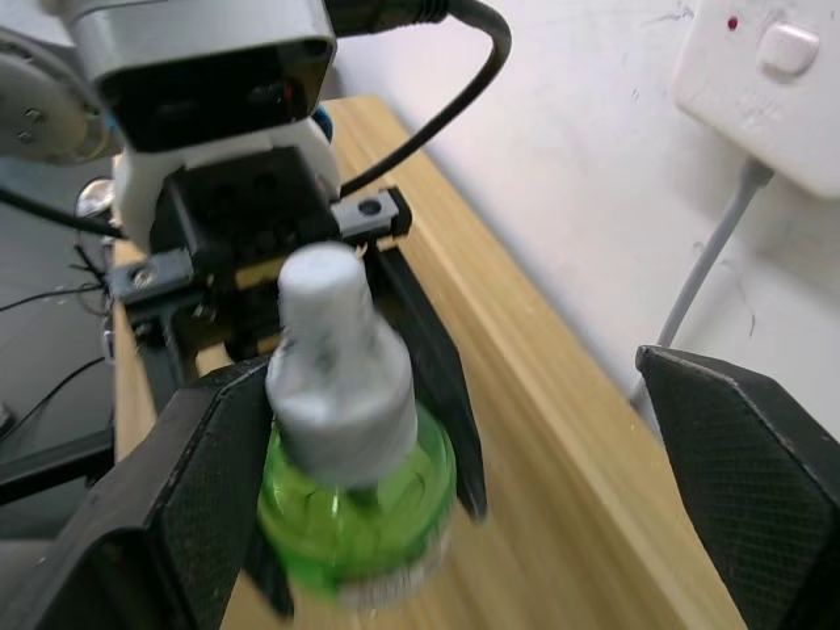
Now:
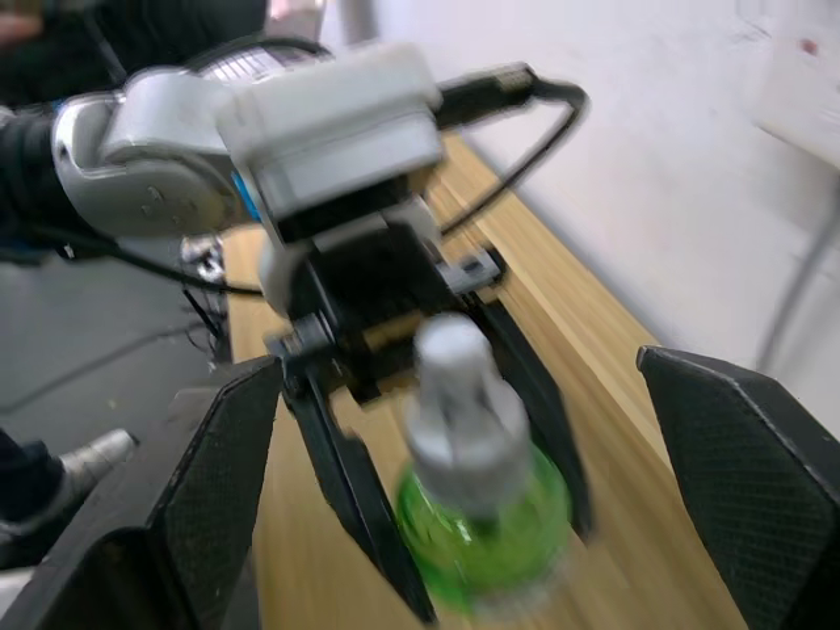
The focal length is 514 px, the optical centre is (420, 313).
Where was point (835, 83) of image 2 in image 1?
[754, 64]
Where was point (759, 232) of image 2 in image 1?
[670, 219]
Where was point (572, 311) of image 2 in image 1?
[485, 291]
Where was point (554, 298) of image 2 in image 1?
[468, 276]
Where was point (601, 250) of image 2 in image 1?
[518, 231]
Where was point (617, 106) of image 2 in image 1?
[544, 82]
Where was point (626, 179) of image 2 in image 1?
[547, 158]
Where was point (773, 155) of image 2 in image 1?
[689, 141]
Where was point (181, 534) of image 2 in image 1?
on the gripper
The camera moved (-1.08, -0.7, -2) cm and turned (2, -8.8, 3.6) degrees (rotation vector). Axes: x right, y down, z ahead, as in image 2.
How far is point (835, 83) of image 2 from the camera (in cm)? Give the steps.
Match in image 1: (754, 64)
Lens distortion: small
Without the rotation = (754, 64) rotated by (-2, 8.8, -3.6) degrees = (853, 32)
Shift in y = 32 - 83 = -51 px
Pixels from centre = 32 - 313 = -281 px
Depth = (focal length * move down - pixels from centre * move ahead) / shift = (514 * (-0.7) - (-281) * (-2)) / (-51) = (-359.8 - 562) / (-51) = -921.8 / (-51) = 18.1 cm
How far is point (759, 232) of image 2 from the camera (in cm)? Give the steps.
Match in image 1: (670, 219)
Lens distortion: small
Without the rotation = (670, 219) rotated by (-2, 8.8, -3.6) degrees = (768, 210)
Shift in y = 210 - 232 = -22 px
Pixels from centre = 210 - 313 = -103 px
Depth = (focal length * move down - pixels from centre * move ahead) / shift = (514 * (-0.7) - (-103) * (-2)) / (-22) = (-359.8 - 206) / (-22) = -565.8 / (-22) = 25.7 cm
